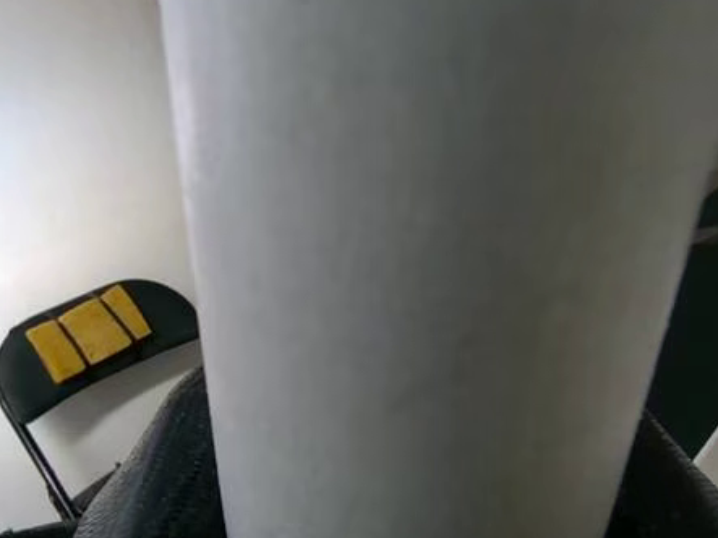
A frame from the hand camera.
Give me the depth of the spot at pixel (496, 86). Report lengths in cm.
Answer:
4.7
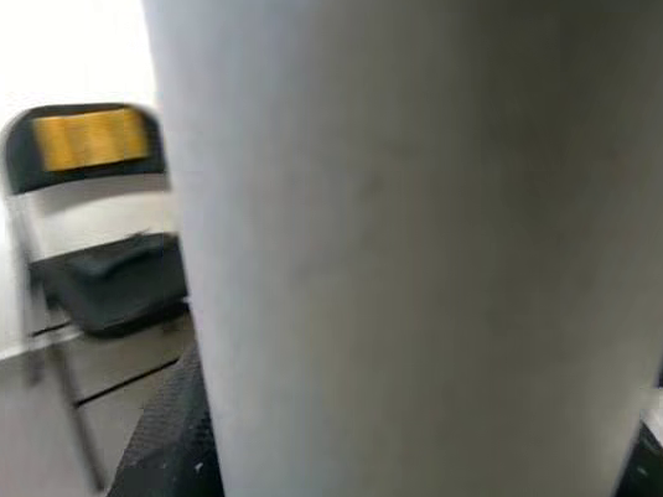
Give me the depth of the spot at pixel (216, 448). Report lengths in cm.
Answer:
6.8
